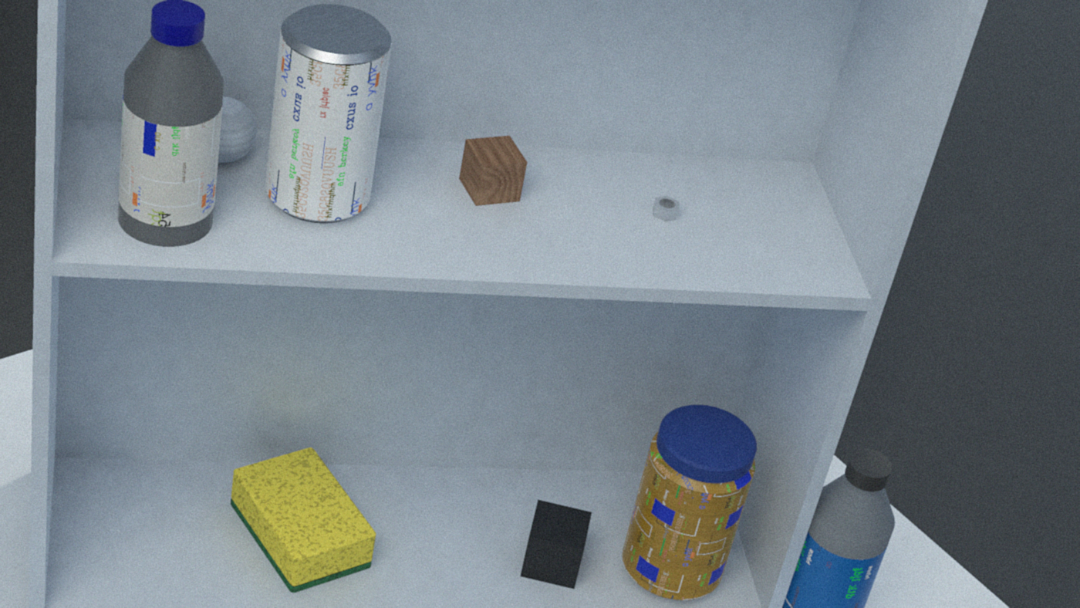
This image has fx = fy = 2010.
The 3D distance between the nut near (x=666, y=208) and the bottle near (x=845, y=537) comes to 0.3 m.
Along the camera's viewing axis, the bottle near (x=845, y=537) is 1.4 m out.
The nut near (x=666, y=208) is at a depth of 1.3 m.
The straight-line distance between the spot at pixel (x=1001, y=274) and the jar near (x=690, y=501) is 2.1 m.
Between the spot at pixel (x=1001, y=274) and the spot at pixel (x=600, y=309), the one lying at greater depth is the spot at pixel (x=1001, y=274).
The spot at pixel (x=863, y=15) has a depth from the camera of 1.3 m.
